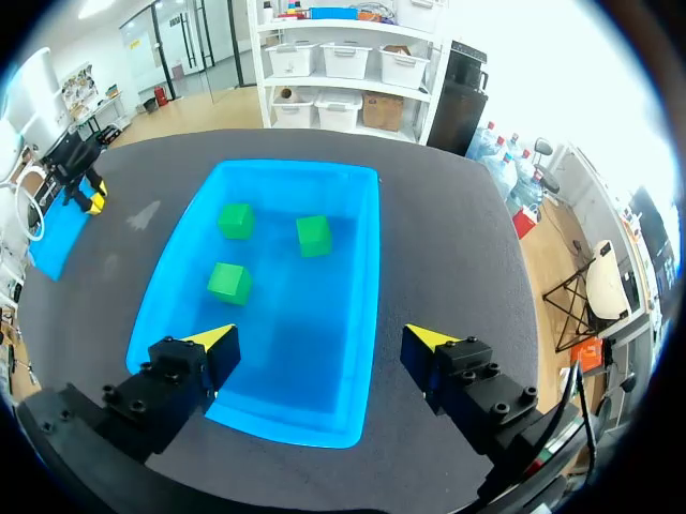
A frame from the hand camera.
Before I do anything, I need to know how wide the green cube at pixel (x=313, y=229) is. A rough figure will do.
Close to 0.03 m.
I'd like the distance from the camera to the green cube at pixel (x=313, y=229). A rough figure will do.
I'd estimate 0.21 m.
